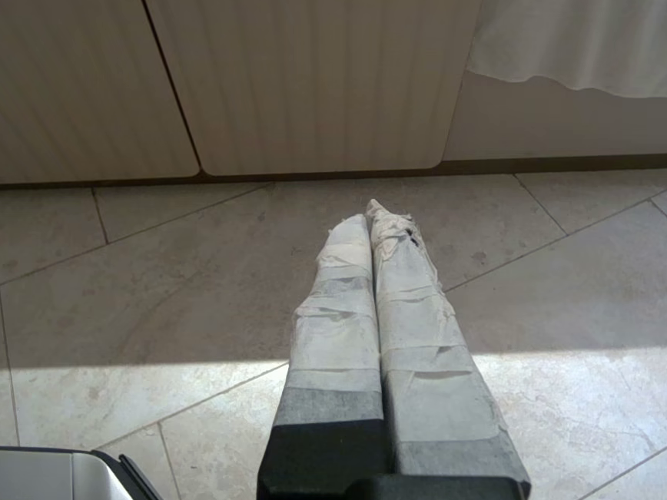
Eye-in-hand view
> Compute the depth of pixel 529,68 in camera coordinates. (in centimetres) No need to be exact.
The z-distance from the camera to pixel 529,68 is 71 cm.
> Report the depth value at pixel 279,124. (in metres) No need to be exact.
From the viewpoint of this photo, pixel 279,124 is 0.78 m away.
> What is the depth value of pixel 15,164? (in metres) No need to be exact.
Along the camera's viewing axis, pixel 15,164 is 0.85 m out.
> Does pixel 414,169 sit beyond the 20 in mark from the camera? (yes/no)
yes
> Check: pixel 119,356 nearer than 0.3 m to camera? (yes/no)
no
